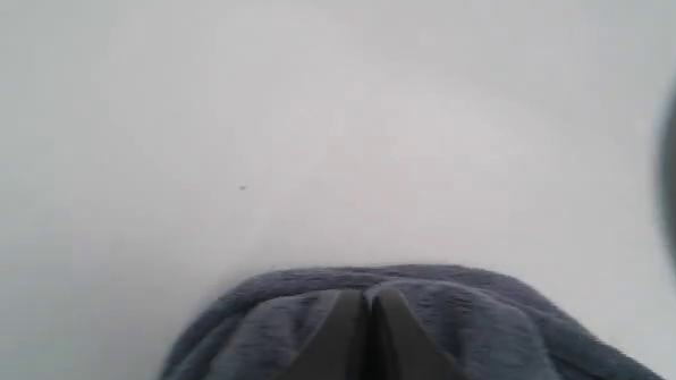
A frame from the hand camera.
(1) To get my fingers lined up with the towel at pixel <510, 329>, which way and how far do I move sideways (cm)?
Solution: In the left-right direction, the towel at pixel <510, 329> is displaced from the claw by 4.3 centimeters to the right.
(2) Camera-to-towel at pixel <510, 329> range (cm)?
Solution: In this image, the depth of the towel at pixel <510, 329> is roughly 16.6 centimeters.
